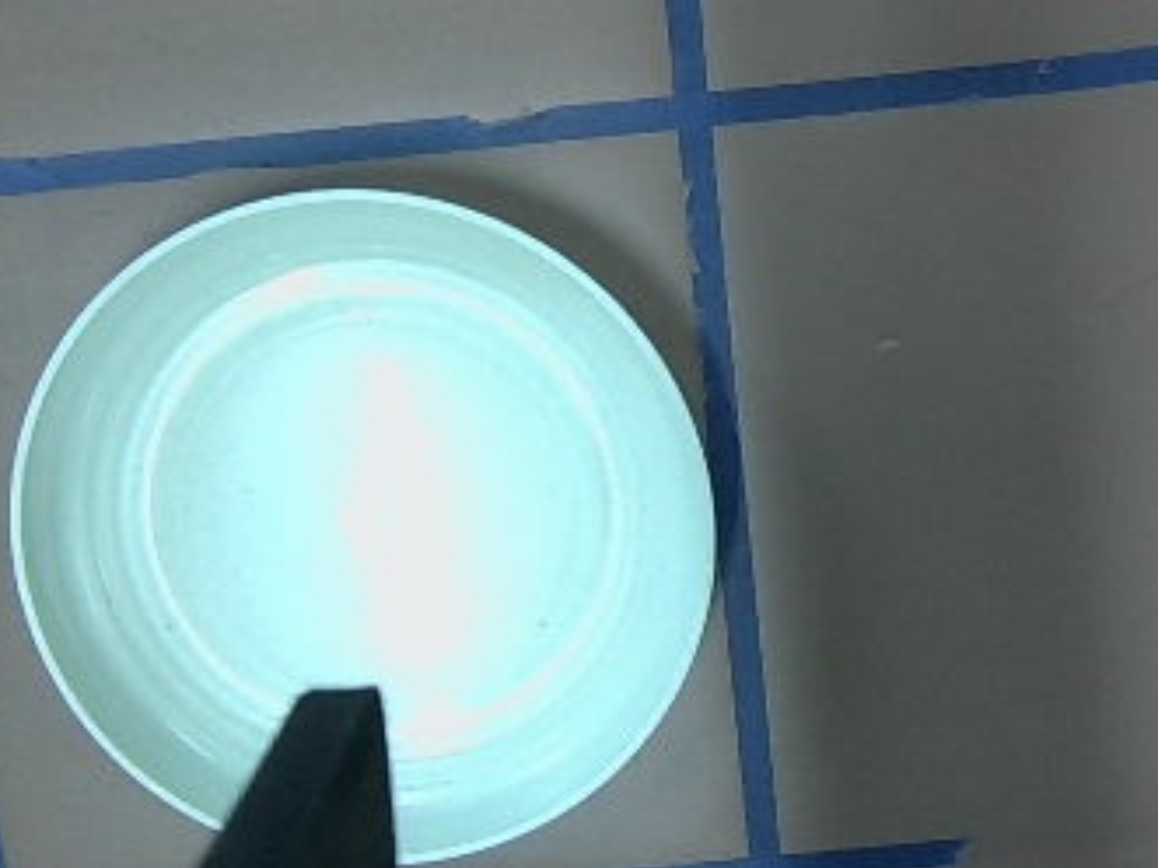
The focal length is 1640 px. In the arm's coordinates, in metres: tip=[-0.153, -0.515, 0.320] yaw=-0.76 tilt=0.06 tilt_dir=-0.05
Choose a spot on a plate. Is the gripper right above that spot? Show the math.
Plate: pixel (348, 442)
Going straight down, the gripper lands at: (775, 281)
Offset right in the image ~ -0.125 m
Offset up in the image ~ -0.044 m
Image right, in the arm's axes = (cos(yaw), sin(yaw)) = (cos(-0.76), sin(-0.76)) = (0.725, -0.689)
Image up, in the arm's axes = (-sin(yaw), cos(yaw)) = (0.689, 0.725)
Move = offset right * image right + offset up * image up = -0.125 * (0.725, -0.689) + (-0.044) * (0.689, 0.725) = (-0.121, 0.054) m
New position = tip + move = (-0.153, -0.515) + (-0.121, 0.054) = (-0.274, -0.461) m
Distance to move = sqrt((-0.121)**2 + 0.054**2) = 0.133 m
Lined up (within 0.02 m)? 0.133 >= 0.02, so no
